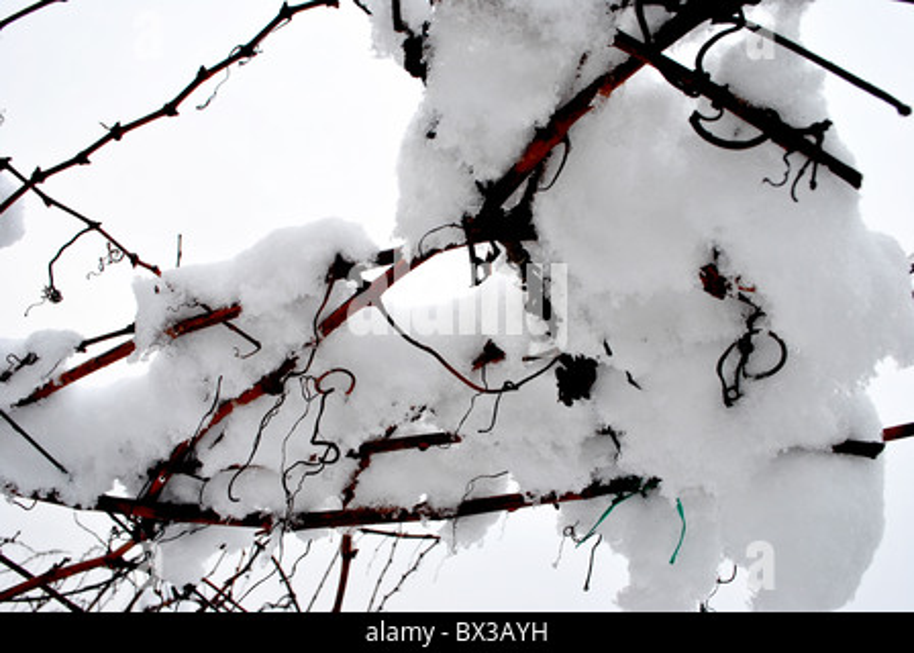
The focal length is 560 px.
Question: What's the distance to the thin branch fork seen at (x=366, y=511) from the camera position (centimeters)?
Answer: 35.1 centimeters.

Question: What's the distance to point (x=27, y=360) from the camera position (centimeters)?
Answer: 31.5 centimeters.

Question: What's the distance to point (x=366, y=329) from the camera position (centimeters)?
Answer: 31.0 centimeters.

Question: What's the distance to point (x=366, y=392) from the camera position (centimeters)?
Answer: 32.3 centimeters.

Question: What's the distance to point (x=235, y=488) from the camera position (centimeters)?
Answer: 34.1 centimeters.

